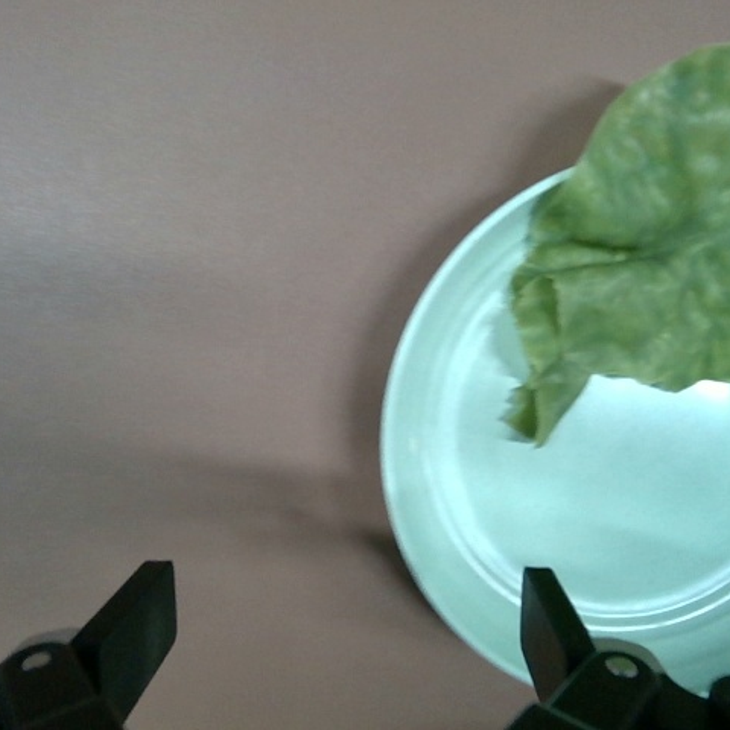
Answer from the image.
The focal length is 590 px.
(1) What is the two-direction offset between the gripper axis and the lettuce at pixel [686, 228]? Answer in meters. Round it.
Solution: Move the gripper 0.11 m to the right and 0.11 m up.
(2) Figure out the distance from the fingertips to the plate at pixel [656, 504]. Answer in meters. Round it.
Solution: The plate at pixel [656, 504] is 0.13 m away.
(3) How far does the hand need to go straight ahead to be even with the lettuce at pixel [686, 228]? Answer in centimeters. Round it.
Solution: The lettuce at pixel [686, 228] is 4 cm ahead.
